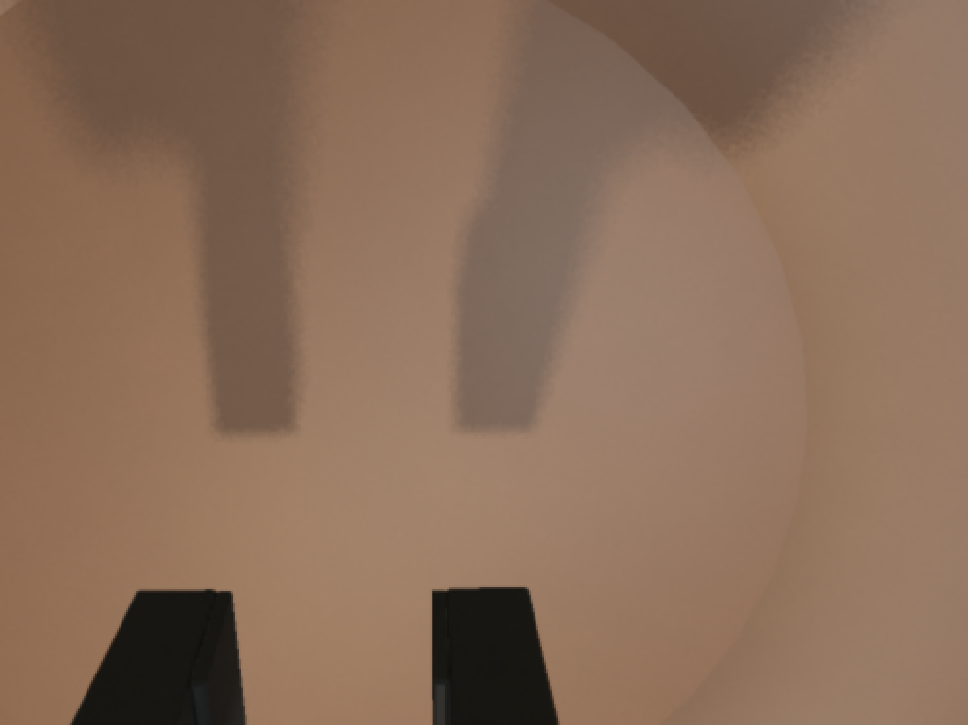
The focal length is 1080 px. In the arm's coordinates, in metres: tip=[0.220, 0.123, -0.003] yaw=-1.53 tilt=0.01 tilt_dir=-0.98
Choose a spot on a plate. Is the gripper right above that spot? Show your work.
Plate: at (378, 370)
Where the gripper would land: (353, 506)
Error right in the image ≈ 0.004 m
Error up in the image ≈ 0.019 m
Image right, in the arm's axes = (cos(yaw), sin(yaw)) = (cos(-1.53), sin(-1.53)) = (0.041, -0.999)
Image up, in the arm's axes = (-sin(yaw), cos(yaw)) = (0.999, 0.041)
Move = error right * image right + error up * image up = 0.004 * (0.041, -0.999) + 0.019 * (0.999, 0.041) = (0.019, -0.003) m
Target = tip + move = (0.220, 0.123) + (0.019, -0.003) = (0.239, 0.120) m
Length of the move = sqrt(0.019^2 + (-0.003)^2) = 0.019 m
Lined up (within 0.02 m)? 0.019 < 0.02, so yes
